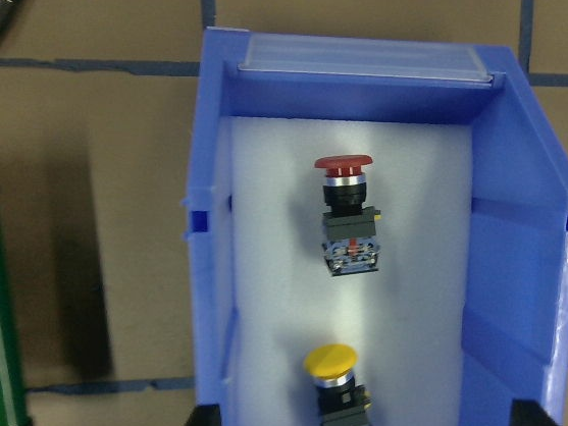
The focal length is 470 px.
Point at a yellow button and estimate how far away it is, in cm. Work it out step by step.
Location: (327, 362)
Endpoints: (304, 366), (356, 357)
Span in the image = sqrt((356 - 304)**2 + (366 - 357)**2) = 53 px
True span ~ 3.7 cm
Distance = focal length * true span / span in the image = 470 * 3.7 / 53 = 32.8 cm
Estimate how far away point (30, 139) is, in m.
0.333
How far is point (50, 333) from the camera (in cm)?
35.7
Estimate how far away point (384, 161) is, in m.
0.336
